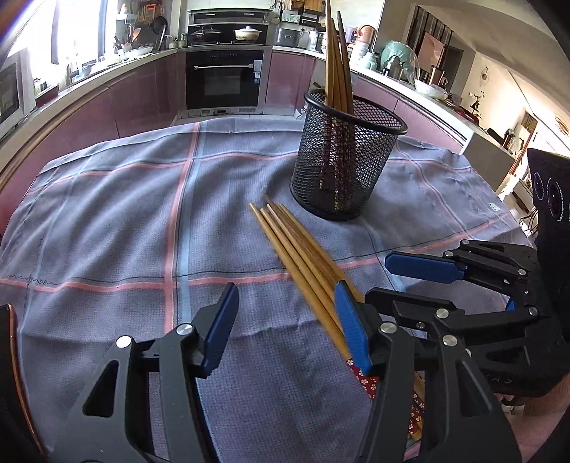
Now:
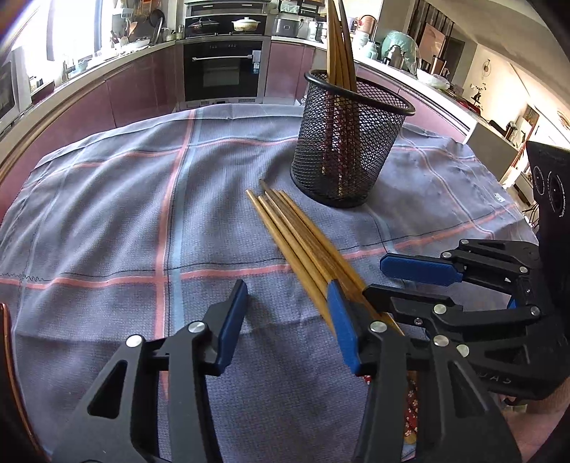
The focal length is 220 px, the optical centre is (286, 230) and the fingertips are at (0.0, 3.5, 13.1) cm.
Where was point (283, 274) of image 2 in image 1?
[283, 282]
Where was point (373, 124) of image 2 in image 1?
[367, 143]
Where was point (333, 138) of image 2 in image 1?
[331, 153]
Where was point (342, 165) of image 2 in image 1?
[338, 181]
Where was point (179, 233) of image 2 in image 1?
[186, 243]
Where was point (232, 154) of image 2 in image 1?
[235, 168]
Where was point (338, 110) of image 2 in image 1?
[335, 126]
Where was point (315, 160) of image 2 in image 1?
[313, 175]
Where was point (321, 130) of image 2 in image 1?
[319, 146]
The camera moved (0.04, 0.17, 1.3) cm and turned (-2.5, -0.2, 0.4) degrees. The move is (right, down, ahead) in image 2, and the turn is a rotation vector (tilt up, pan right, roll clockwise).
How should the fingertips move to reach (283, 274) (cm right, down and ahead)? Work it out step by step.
In image 1: (283, 282)
Lens distortion: small
Corrected for the turn = (283, 282) rotated by (2.5, 0.2, -0.4) degrees = (284, 272)
Disparity in y = 272 - 274 = -2 px, too small to triangulate
Depth by eye ~ 13.7 cm
Right of the camera = (x - centre x) * depth / focal length = (283 - 286) * 13.7 / 220 = -0.2 cm
Down from the camera = (y - centre y) * depth / focal length = (274 - 230) * 13.7 / 220 = 2.7 cm
Offset = (right, down, depth) - fingertips = (-0.2, 2.7, 13.7) - (0.0, 3.5, 13.1) = (-0.2, -0.8, 0.6) cm
Between the fingers? maybe
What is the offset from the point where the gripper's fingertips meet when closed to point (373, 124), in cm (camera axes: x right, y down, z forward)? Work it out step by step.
In image 1: (367, 143)
Lens distortion: too large to triangulate
Depth by eye ~ 12.5 cm
Right of the camera ~ 5.7 cm
Down from the camera ~ -7.0 cm
Offset = (right, down, depth) - fingertips = (5.7, -7.0, 12.5) - (0.0, 3.5, 13.1) = (5.7, -10.5, -0.6) cm
Between the fingers? no
